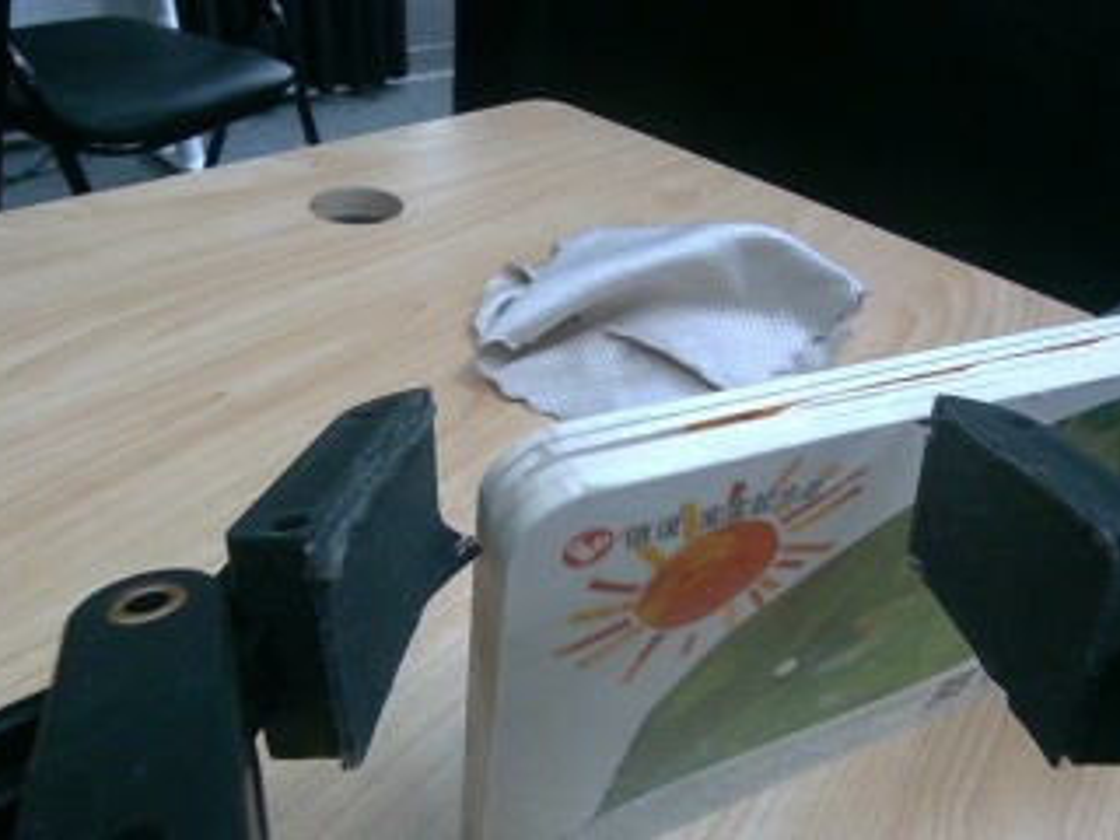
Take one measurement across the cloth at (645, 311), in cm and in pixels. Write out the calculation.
Real size: about 15.9 cm
Opposite edges: (480, 341), (849, 276)
Size in pixels = sqrt((849 - 480)^2 + (341 - 276)^2) = 375 px
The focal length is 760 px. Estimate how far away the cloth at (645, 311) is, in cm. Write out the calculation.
Depth = focal length * real size / size in pixels = 760 * 15.9 / 375 = 32.2 cm
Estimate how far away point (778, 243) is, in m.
0.320
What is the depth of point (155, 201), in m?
0.390
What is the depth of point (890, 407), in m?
0.102
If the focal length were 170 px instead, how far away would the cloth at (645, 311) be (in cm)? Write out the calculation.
Depth = focal length * real size / size in pixels = 170 * 15.9 / 375 = 7.2 cm
